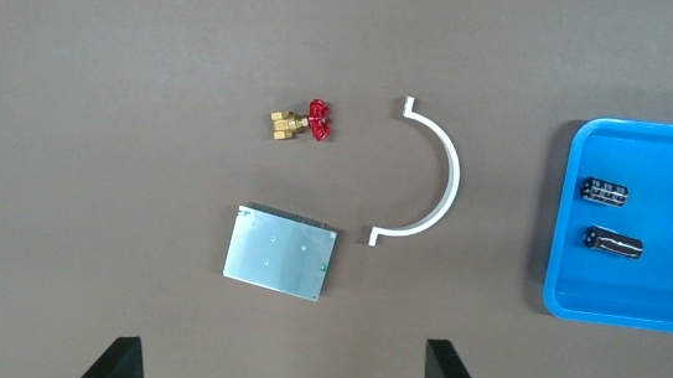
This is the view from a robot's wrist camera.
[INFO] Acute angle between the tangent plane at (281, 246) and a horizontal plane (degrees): 1
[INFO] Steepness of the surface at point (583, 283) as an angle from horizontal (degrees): 1
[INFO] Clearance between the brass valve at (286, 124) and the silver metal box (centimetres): 9
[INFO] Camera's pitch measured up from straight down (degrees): 10
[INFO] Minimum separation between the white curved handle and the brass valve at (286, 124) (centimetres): 11
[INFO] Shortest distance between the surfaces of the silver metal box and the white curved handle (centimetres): 4
